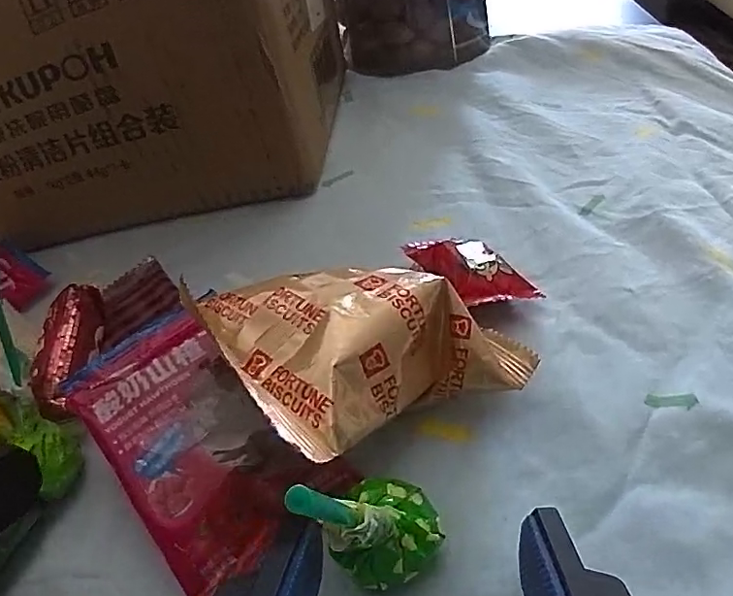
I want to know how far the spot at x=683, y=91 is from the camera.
27.3 centimetres.
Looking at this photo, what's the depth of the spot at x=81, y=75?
21.5 centimetres.
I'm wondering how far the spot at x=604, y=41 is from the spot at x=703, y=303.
22.1 centimetres.
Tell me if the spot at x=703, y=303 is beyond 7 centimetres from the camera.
Yes.
